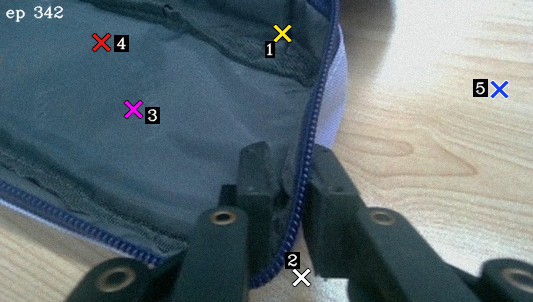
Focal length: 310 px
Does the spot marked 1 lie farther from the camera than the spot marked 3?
yes

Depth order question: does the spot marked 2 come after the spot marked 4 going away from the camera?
no

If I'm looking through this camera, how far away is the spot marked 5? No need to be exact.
15 centimeters

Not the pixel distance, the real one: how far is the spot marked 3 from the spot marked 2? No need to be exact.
9 centimeters

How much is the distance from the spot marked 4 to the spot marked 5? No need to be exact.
19 centimeters

